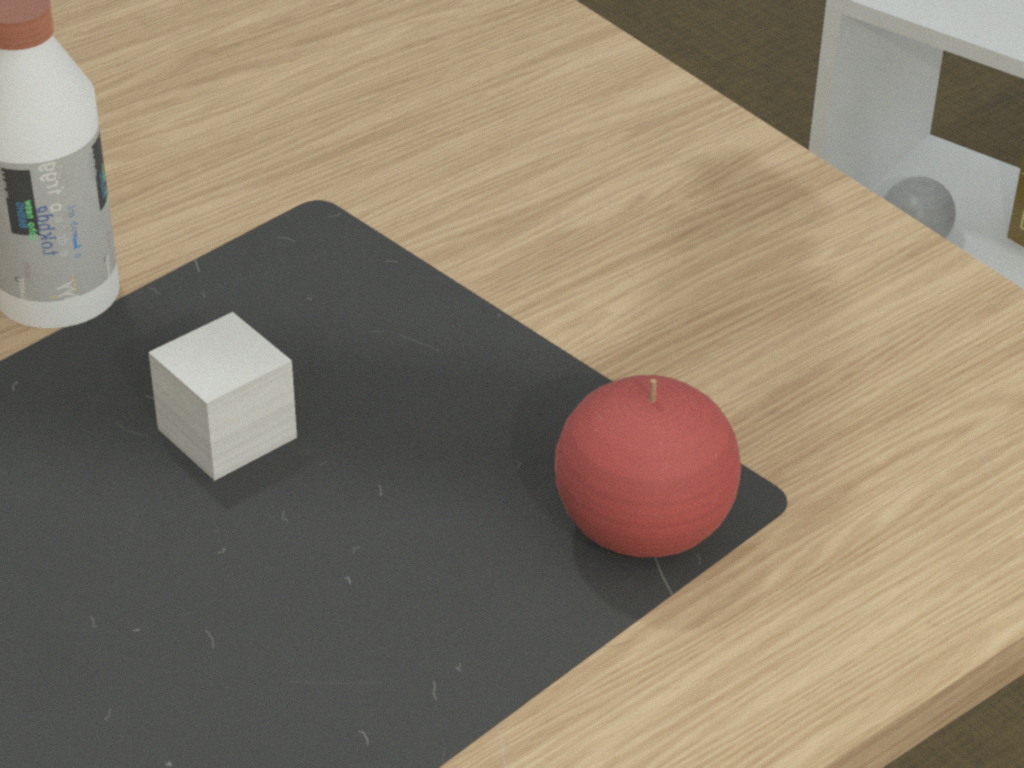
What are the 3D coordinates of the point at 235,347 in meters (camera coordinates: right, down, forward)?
(-0.116, -0.015, 0.914)

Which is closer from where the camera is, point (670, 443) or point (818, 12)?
point (670, 443)

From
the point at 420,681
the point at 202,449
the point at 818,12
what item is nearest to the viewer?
the point at 420,681

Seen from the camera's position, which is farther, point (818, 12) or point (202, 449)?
point (818, 12)

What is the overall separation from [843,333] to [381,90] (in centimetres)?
29.7

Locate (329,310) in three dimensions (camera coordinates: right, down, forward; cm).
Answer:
(-8.4, -3.4, 100.2)

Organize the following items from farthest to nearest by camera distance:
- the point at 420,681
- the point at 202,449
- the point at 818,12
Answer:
1. the point at 818,12
2. the point at 202,449
3. the point at 420,681

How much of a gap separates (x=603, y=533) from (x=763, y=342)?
0.17m

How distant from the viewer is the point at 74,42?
1180 mm

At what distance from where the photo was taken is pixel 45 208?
948mm

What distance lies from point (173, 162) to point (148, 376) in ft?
0.55

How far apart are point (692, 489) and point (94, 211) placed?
12.08 inches

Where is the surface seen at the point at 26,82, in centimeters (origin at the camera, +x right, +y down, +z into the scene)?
(-20.4, -12.7, 91.9)

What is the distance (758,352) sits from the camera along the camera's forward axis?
98.4 centimetres

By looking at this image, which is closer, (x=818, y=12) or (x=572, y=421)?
(x=572, y=421)

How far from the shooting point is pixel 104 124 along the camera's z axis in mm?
1119

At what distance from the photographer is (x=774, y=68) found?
246.8 centimetres

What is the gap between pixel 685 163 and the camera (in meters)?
1.10

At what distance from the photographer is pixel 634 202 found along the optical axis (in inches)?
42.20

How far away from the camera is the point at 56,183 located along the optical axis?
943mm

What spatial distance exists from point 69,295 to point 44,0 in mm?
137

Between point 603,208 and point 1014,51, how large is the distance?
0.98 meters

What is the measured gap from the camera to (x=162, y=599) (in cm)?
86.0
